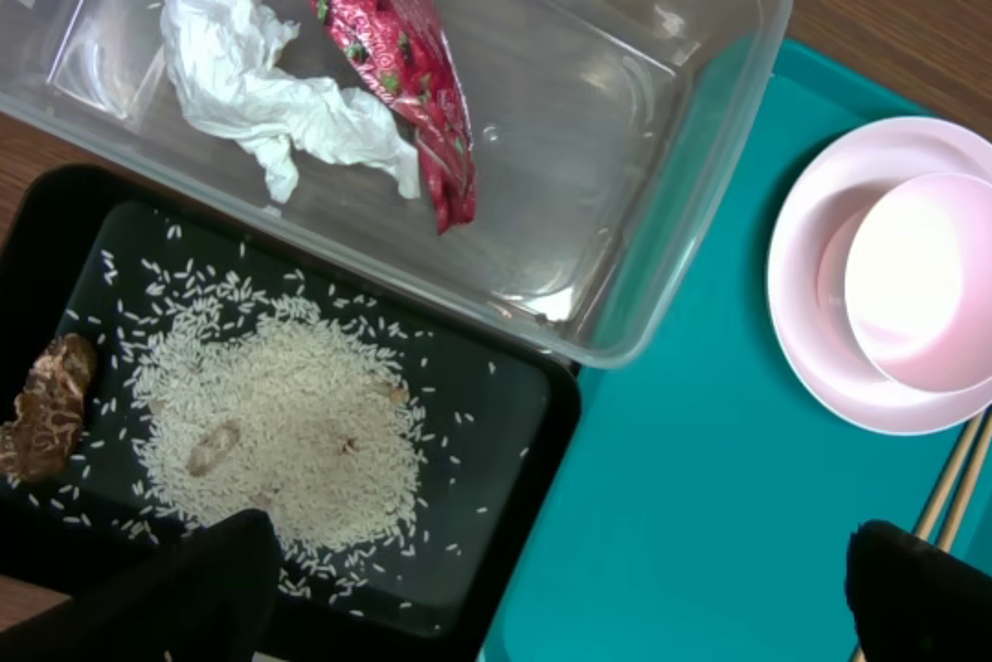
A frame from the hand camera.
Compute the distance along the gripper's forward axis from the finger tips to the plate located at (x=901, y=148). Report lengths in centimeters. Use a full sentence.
For the fingertips to be even with the plate located at (x=901, y=148), the arm must advance 29.2 centimeters.
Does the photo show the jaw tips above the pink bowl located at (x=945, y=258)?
Nope.
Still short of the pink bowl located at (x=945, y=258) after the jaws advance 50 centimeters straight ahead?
nope
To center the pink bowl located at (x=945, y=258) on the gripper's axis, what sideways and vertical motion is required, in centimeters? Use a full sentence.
The in-plane displacement from the gripper axis to the pink bowl located at (x=945, y=258) amounts to 23.2 centimeters right and 4.6 centimeters down.
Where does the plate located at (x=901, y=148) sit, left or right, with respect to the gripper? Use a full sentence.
In the photo, the plate located at (x=901, y=148) is found to the right of the gripper.
